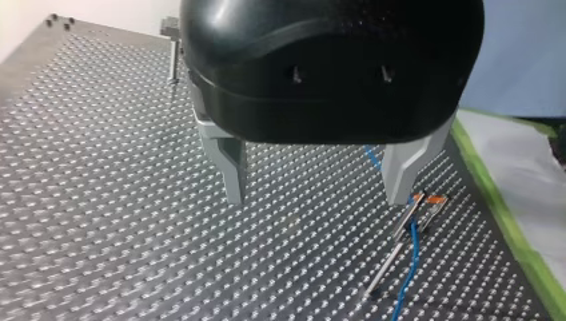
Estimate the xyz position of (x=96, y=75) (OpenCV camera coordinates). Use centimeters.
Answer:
(-31.4, -16.0, 67.0)

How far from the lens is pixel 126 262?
42.9 cm

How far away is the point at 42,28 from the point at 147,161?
1.305 feet

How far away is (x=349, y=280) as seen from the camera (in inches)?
19.17

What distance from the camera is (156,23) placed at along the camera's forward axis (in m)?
0.828

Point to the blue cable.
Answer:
(413,266)

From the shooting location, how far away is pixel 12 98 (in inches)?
22.64

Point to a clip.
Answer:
(415, 211)

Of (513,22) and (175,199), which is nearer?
(175,199)

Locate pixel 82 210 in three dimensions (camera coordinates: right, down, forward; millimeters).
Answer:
(-234, 43, 465)

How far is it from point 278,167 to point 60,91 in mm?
348

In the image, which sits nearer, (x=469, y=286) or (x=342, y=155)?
(x=469, y=286)

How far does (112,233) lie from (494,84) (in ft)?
3.047

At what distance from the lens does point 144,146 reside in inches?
22.49

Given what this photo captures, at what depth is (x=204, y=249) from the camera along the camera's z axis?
0.467 m

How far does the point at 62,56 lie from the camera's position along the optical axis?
0.686m

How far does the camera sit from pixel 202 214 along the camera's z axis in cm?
50.5

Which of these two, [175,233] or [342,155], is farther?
[342,155]

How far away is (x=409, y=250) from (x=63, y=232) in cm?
42.3
